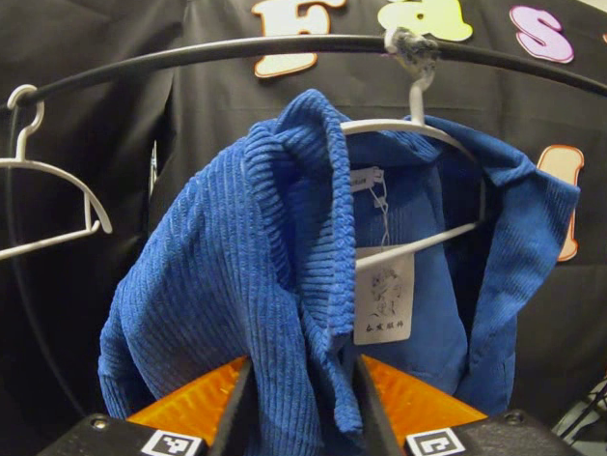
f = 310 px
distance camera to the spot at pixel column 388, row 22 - 0.617 m.
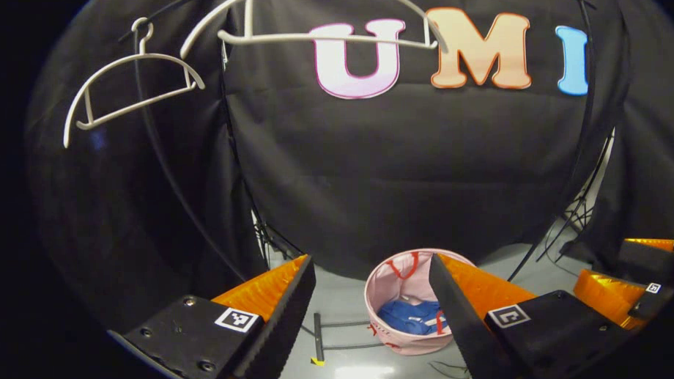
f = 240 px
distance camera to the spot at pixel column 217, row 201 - 0.858 m.
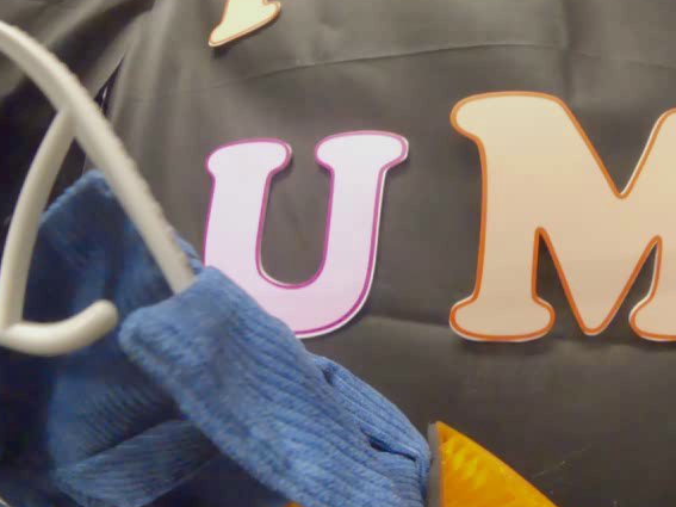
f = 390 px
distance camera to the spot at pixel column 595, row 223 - 0.354 m.
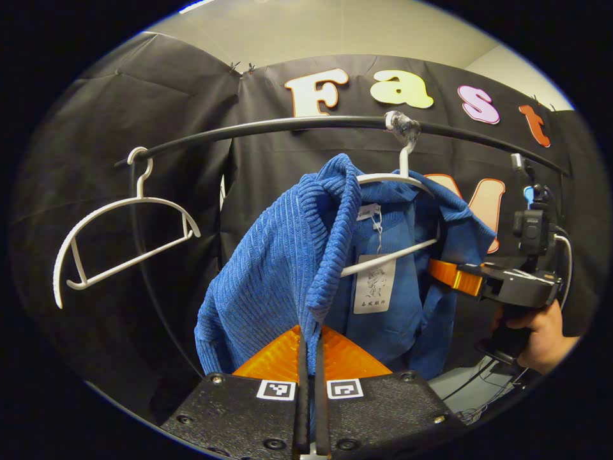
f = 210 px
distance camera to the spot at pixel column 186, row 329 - 0.617 m.
